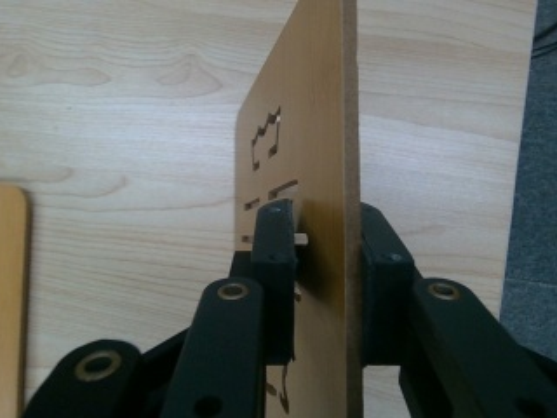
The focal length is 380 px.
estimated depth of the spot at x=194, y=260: 0.21 meters
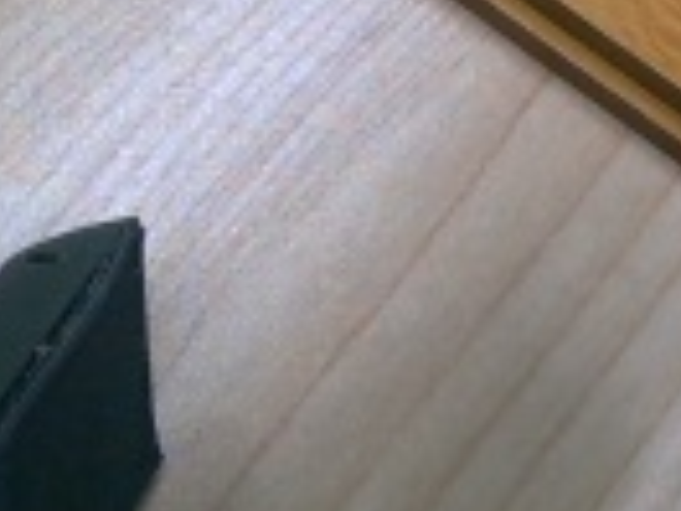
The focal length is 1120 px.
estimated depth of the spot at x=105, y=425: 0.08 meters
